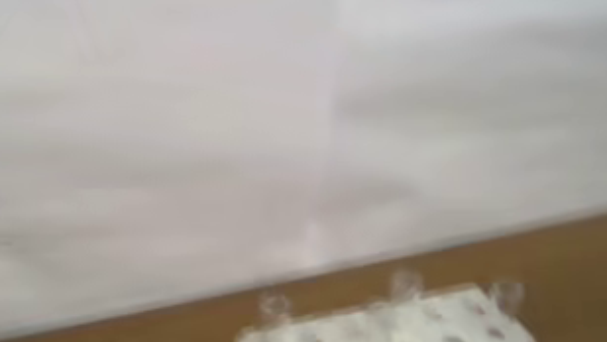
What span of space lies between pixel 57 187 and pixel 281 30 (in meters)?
0.202

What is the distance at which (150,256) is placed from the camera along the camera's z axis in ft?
1.697

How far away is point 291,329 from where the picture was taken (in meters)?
0.416

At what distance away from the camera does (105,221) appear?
0.482 metres

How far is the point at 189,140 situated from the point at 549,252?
1.271ft

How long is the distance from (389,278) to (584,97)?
24.3 cm

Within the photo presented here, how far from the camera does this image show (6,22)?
1.244ft

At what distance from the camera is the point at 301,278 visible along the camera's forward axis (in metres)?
0.601

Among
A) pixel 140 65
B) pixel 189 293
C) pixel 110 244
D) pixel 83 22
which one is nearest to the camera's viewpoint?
pixel 83 22

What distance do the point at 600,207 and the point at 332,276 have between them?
1.030 ft

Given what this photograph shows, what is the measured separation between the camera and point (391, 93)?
21.24 inches

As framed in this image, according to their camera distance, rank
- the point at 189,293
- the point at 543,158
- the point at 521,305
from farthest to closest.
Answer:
1. the point at 543,158
2. the point at 521,305
3. the point at 189,293

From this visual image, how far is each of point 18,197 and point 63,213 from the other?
3.7 centimetres

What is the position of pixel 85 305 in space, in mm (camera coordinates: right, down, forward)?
(-184, 115, 515)

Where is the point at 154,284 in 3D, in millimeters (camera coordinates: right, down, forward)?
(-129, 97, 534)

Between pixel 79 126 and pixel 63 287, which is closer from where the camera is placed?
pixel 79 126

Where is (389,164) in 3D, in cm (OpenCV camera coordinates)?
(7.1, -0.6, 57.9)

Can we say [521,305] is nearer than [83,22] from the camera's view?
No

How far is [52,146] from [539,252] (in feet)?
1.568

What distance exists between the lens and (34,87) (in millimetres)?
406

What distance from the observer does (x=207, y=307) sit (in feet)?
1.812

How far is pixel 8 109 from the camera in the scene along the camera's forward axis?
0.405m

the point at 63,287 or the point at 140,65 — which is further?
the point at 63,287
